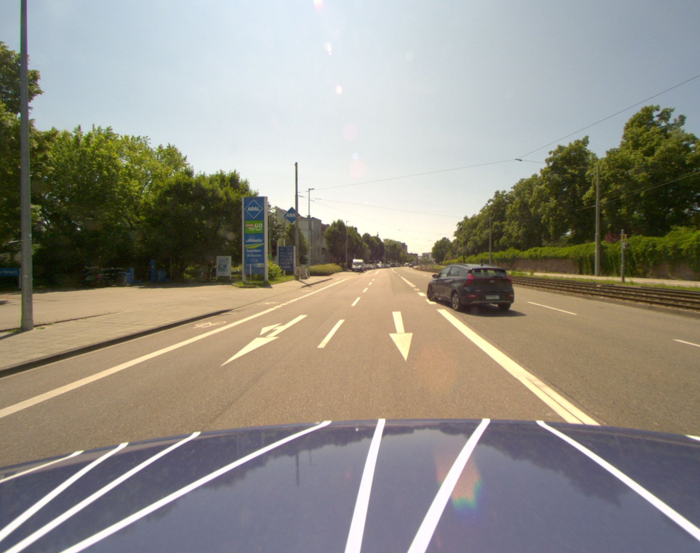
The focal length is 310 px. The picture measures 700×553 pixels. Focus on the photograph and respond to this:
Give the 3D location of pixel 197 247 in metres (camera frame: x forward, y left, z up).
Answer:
(30.12, 13.84, 2.71)

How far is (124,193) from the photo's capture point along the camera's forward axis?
3038cm

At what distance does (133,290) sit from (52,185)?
45.4 ft

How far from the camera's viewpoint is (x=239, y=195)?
97.4 feet

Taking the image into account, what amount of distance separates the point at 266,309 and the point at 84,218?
25147mm

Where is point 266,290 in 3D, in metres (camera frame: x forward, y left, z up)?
(20.77, 5.21, -0.89)

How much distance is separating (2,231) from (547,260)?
46.3 meters

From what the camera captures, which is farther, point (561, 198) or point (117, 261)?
point (561, 198)

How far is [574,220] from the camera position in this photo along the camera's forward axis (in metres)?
33.9

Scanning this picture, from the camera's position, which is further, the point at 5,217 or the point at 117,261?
the point at 117,261

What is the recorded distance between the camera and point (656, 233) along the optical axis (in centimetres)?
2460

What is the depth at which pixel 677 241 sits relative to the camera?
18925mm

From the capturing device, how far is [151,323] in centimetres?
1005

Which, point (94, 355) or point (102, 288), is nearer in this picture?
point (94, 355)

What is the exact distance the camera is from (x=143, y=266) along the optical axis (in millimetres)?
35508

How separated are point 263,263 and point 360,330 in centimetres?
1873

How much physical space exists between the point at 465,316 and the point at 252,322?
6677 mm

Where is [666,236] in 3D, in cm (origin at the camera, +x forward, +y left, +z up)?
(2034, -2354, 295)

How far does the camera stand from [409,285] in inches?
890

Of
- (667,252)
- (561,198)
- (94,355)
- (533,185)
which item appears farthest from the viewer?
(533,185)

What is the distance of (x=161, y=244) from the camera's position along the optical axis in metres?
27.9

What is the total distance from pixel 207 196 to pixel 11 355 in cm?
2501

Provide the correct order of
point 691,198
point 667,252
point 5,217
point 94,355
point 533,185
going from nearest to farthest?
point 94,355, point 5,217, point 667,252, point 691,198, point 533,185
